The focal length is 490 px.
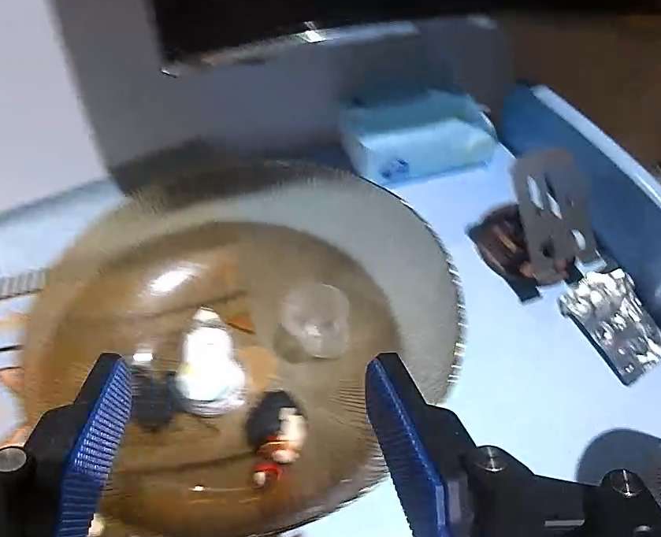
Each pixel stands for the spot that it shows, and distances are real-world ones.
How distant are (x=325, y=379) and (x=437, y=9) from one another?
270 mm

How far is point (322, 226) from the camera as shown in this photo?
371 mm

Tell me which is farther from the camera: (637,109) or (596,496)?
(637,109)

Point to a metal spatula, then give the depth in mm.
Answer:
(551, 209), 341 mm

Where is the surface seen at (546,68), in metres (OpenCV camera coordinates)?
(0.268, -0.229, 0.507)

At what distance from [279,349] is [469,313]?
14.1cm

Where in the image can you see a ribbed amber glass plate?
[397,232]

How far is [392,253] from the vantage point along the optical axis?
0.337 meters

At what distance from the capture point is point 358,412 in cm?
30.0

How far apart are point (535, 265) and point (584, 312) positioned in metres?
0.058

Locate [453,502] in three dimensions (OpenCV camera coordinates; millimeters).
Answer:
(22, 39, 73)

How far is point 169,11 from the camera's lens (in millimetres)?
258

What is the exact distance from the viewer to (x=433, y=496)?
75 mm

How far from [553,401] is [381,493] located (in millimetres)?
131

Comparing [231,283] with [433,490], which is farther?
[231,283]

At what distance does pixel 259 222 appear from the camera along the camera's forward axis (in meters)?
0.378

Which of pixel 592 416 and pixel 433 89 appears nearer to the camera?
pixel 592 416

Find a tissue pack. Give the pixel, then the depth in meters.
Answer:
[421,138], 0.423 meters

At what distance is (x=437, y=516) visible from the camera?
72mm

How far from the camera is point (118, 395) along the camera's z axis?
4.04 inches

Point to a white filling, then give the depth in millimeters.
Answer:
(212, 366), 303 millimeters

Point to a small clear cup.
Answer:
(314, 319)
